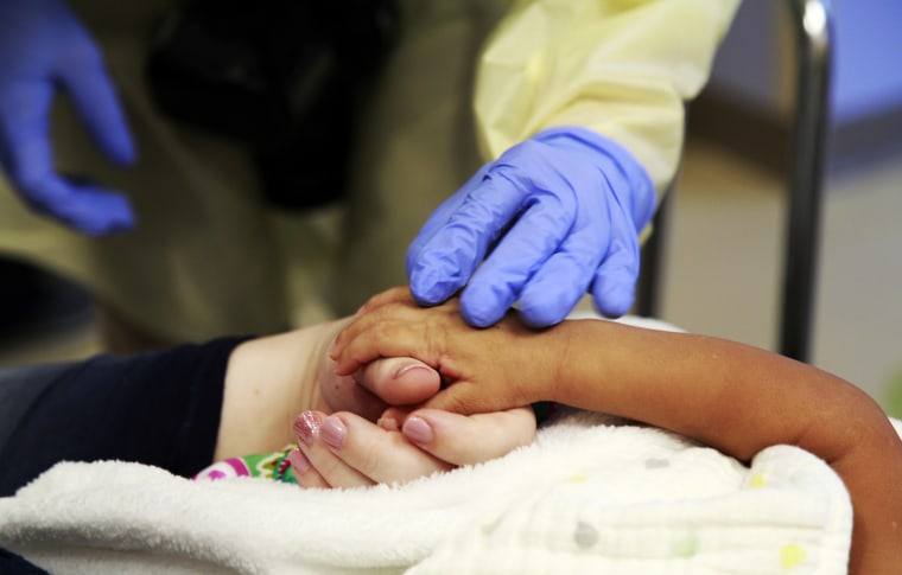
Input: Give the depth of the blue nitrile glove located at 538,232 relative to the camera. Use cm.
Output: 88.2 cm, roughly.
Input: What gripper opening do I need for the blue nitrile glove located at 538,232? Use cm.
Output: The blue nitrile glove located at 538,232: about 9.5 cm.
